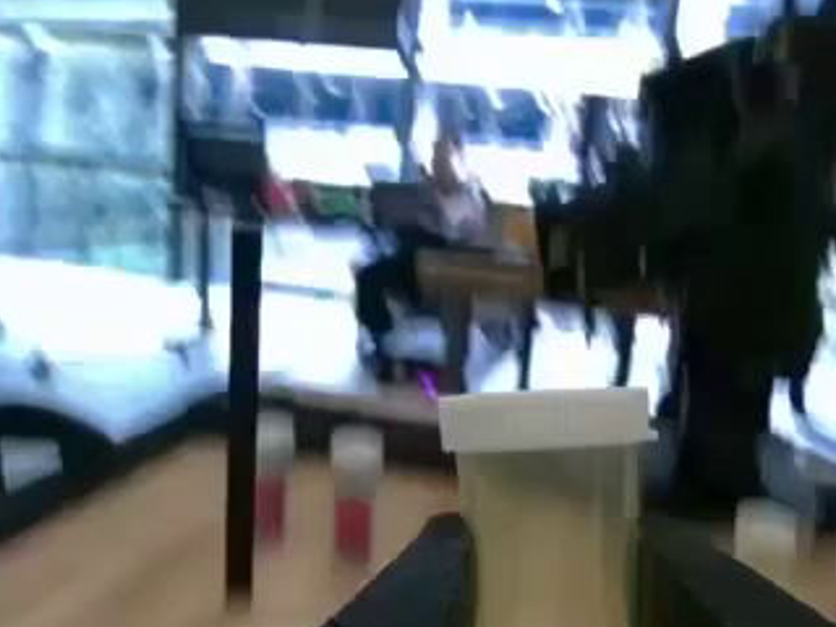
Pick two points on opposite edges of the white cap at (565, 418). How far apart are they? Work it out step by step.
True size ≈ 2.4 cm
Edge pixels: (440, 425), (646, 415)
Size in the image = √((646 - 440)² + (425 - 415)²) = 206 px
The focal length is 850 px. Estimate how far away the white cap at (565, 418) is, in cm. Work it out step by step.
Depth = focal length · true size / size in the image = 850 · 2.4 / 206 = 9.9 cm
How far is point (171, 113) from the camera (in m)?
3.511
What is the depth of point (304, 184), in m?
3.599
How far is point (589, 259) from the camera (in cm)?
41.9
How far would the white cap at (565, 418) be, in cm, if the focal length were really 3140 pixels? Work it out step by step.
Depth = focal length · true size / size in the image = 3140 · 2.4 / 206 = 36.6 cm
